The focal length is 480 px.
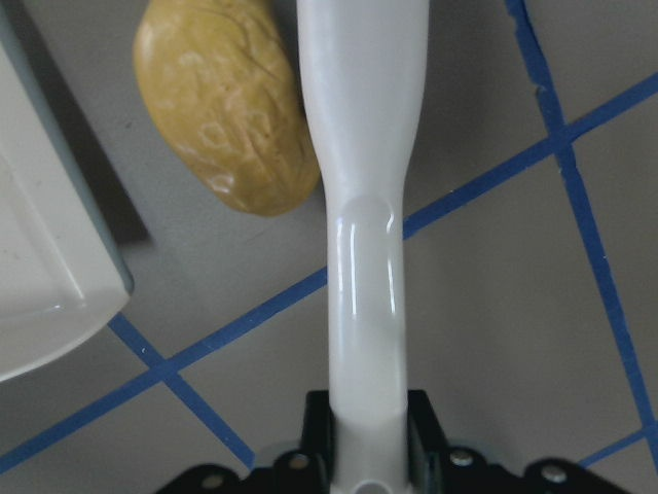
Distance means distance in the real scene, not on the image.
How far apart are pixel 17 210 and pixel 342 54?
0.528 feet

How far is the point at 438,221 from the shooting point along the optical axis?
0.802 feet

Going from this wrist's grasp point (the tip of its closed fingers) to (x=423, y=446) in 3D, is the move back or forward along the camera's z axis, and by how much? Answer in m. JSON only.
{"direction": "back", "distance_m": 0.035}

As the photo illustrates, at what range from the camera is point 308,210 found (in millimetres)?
230

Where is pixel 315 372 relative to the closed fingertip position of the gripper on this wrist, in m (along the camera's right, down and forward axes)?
(-0.022, 0.013, 0.111)

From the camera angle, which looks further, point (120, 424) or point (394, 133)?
point (120, 424)

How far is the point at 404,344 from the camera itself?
0.141 metres

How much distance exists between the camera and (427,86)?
0.706 feet

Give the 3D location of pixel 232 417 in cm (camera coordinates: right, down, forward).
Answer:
(-5.9, 10.0, 27.5)

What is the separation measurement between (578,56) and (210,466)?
22.8 cm

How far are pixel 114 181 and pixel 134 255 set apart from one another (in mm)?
37

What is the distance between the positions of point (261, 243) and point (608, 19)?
0.629 ft

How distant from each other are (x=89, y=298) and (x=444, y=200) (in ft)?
0.589

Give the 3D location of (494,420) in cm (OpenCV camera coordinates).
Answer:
(10.4, 11.6, 31.2)

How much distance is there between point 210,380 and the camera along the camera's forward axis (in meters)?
0.262

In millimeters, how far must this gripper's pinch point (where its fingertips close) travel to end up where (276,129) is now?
107

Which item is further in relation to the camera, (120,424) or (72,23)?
(120,424)

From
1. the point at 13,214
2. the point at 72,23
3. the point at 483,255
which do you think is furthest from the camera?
the point at 483,255

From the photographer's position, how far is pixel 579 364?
304 millimetres

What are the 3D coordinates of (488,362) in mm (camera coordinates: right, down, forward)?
(94, 73, 290)

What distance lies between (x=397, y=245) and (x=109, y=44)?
0.464 ft

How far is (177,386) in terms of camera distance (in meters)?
0.259

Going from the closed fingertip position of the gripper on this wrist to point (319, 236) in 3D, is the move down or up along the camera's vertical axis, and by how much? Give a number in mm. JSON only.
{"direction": "up", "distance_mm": 64}

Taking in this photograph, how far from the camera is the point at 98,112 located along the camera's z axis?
0.197m

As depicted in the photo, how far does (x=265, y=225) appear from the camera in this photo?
230 millimetres

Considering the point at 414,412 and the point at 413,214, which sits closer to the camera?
the point at 414,412

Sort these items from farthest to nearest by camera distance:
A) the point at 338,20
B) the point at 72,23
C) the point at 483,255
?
the point at 483,255, the point at 72,23, the point at 338,20
